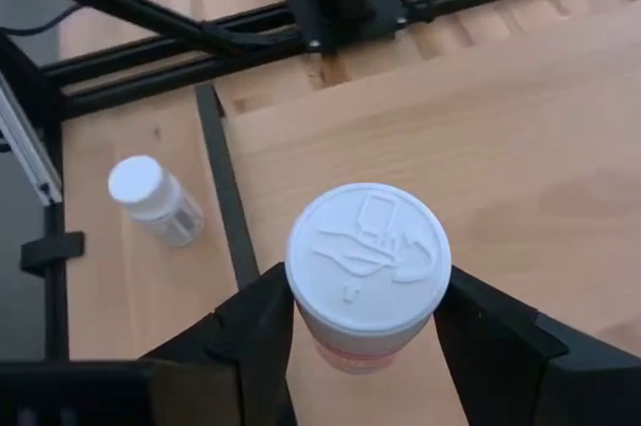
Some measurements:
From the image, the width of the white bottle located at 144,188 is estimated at 1.8 in.
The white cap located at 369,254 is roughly 1.5 in across.
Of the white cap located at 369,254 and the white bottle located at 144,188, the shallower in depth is the white cap.
